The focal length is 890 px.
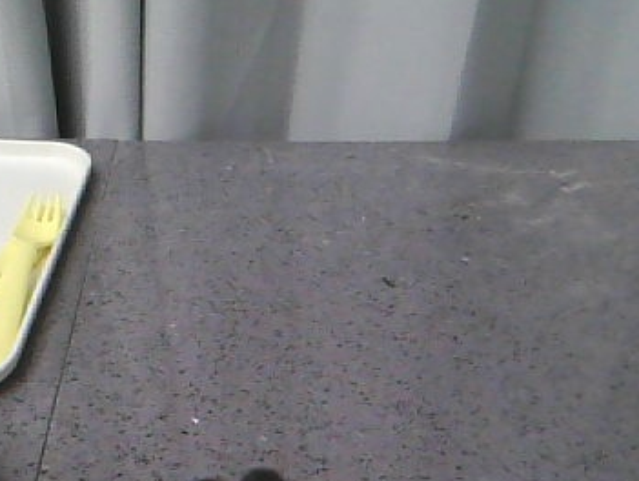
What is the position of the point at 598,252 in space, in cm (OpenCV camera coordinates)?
(16.3, 0.8, 55.0)

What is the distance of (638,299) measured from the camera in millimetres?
507

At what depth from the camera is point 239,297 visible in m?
0.480

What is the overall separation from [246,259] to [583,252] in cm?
19.9

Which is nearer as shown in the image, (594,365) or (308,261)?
(594,365)

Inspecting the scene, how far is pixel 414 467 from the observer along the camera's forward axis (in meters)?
0.379

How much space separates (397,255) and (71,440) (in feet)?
0.755

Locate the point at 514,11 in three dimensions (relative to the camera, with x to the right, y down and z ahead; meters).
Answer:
(0.136, -0.160, 0.665)

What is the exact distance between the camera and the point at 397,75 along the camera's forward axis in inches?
26.20

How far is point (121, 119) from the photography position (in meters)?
0.649

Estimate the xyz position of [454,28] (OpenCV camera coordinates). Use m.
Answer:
(0.091, -0.145, 0.644)

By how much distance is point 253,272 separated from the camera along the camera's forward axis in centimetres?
50.5

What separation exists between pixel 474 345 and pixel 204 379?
0.454 feet

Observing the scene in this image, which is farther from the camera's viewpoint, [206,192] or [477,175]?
[477,175]

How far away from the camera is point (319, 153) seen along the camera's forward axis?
65.0 cm

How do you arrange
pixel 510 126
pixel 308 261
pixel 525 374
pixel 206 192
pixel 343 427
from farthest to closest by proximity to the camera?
pixel 510 126 → pixel 206 192 → pixel 308 261 → pixel 525 374 → pixel 343 427

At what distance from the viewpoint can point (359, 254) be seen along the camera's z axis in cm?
52.9

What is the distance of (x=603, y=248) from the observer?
555 millimetres

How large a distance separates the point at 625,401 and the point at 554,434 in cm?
4.6

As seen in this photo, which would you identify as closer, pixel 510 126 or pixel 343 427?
pixel 343 427

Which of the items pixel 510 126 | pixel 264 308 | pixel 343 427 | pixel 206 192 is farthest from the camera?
pixel 510 126

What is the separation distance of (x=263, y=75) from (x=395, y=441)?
355mm

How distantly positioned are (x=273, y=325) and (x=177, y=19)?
259 mm
